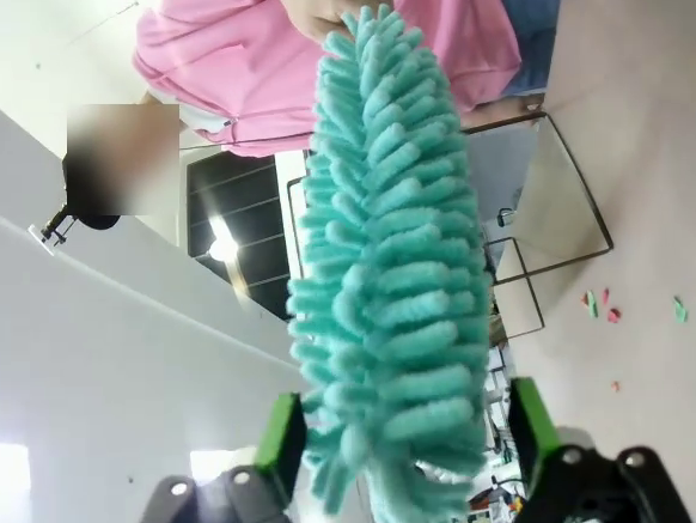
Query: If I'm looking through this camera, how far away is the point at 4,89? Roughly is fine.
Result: 2.13 m or so.
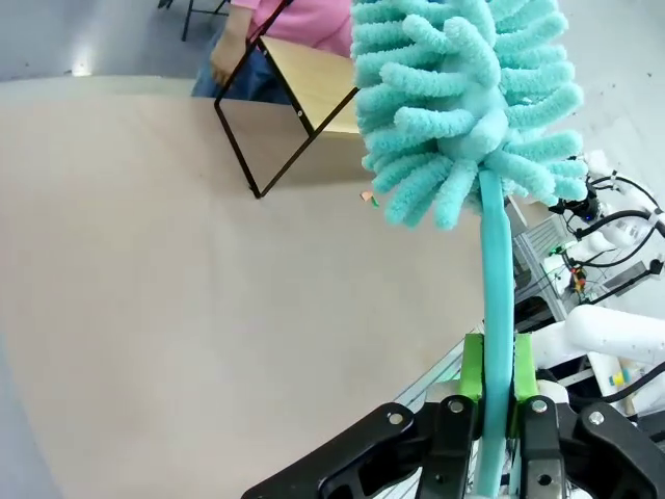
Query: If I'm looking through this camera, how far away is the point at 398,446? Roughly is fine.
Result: 0.09 m or so.
